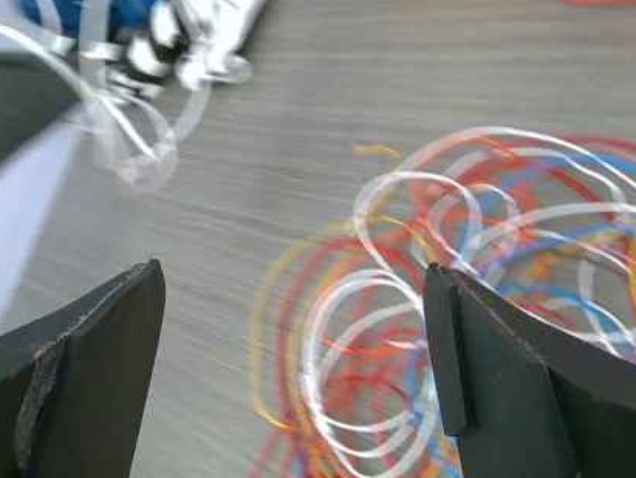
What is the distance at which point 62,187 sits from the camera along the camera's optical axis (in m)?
0.677

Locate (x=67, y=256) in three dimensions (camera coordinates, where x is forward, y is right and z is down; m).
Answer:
(0.627, -0.262, 0.018)

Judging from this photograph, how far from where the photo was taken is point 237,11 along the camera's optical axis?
532 millimetres

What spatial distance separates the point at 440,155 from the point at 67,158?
477 mm

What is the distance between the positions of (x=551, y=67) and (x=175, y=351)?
1.128 ft

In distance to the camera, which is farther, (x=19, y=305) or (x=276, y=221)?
(x=19, y=305)

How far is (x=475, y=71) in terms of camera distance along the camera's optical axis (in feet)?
1.302

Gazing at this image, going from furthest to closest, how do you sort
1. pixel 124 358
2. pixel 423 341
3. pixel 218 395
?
pixel 218 395 → pixel 423 341 → pixel 124 358

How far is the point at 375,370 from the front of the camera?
375 mm

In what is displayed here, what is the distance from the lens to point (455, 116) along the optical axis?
0.397 m

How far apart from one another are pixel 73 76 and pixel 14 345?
0.480 feet

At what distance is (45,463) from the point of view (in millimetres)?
85

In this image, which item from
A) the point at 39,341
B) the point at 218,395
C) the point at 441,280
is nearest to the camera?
the point at 39,341

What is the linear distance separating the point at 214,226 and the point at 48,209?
0.283m

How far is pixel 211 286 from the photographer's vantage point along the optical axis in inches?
19.08

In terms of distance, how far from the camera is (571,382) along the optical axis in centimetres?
7.9

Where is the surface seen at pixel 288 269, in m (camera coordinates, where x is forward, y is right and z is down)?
(0.442, -0.022, 0.022)

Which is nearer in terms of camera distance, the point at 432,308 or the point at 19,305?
the point at 432,308

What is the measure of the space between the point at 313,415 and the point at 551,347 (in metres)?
0.308

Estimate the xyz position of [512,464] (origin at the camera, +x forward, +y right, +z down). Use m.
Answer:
(0.097, 0.031, 0.035)

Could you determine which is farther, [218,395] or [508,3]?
[218,395]

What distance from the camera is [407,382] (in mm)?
360

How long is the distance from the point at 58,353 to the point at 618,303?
0.936ft
